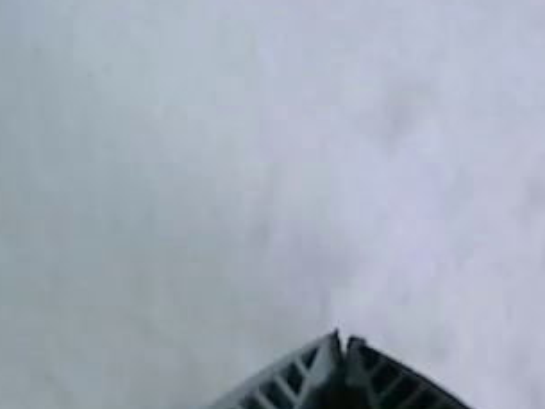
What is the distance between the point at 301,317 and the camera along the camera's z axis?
15.2 cm

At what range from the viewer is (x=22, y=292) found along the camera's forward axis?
16.0cm

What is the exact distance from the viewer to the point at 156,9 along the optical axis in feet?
0.530

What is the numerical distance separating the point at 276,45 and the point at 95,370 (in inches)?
2.76

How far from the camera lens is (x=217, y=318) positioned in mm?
154

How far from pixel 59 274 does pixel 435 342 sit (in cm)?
7.2

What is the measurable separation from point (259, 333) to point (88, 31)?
6.7 centimetres

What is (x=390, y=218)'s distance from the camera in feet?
0.495

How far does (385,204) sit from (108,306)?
0.055 metres

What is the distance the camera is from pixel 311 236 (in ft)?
0.501

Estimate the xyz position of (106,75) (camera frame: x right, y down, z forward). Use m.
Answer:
(-0.031, -0.025, 0.162)

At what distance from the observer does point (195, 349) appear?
154mm

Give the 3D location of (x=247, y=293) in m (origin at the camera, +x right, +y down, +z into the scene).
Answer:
(-0.005, 0.017, 0.153)

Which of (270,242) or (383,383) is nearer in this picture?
(383,383)

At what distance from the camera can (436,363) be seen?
5.79 inches

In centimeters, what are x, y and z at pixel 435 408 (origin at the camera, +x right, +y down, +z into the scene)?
(2.1, 2.6, 10.1)

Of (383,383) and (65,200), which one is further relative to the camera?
(65,200)

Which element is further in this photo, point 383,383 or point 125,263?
point 125,263

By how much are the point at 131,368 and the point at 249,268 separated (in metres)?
0.029

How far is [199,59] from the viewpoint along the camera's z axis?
15.9cm
